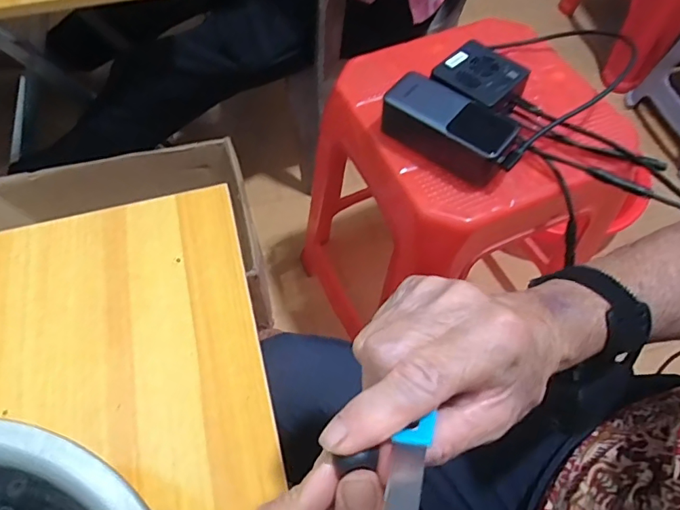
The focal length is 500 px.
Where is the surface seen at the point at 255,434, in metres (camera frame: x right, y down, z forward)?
(-0.060, 0.126, 0.347)

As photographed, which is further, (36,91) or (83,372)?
(36,91)

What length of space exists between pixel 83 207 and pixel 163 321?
1.931 ft

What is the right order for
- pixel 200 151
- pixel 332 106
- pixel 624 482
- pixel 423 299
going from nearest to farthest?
1. pixel 423 299
2. pixel 624 482
3. pixel 332 106
4. pixel 200 151

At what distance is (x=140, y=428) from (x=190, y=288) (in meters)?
0.113

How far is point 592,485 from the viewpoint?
1.150 ft

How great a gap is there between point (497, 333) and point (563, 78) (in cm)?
48.6

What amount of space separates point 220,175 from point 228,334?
58.6cm

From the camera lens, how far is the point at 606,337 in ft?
0.970

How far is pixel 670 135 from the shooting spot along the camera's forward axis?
3.866 feet

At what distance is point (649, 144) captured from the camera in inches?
46.41

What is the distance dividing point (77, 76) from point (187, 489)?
46.51 inches

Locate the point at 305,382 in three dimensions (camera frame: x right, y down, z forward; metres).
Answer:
(-0.031, 0.115, 0.447)

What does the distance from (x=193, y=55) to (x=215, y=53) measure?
0.038m

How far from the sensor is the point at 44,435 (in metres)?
0.257

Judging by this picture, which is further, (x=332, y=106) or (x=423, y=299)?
(x=332, y=106)

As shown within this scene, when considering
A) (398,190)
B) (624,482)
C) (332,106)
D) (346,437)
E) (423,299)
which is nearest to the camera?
(346,437)

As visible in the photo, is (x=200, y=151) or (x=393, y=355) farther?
(x=200, y=151)

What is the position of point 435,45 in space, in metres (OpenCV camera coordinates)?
(0.117, -0.258, 0.613)

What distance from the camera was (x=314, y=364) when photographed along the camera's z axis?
1.502 ft

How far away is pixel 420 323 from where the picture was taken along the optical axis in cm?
21.5

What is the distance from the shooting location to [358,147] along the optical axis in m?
0.565

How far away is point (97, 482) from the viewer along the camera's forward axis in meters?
0.247
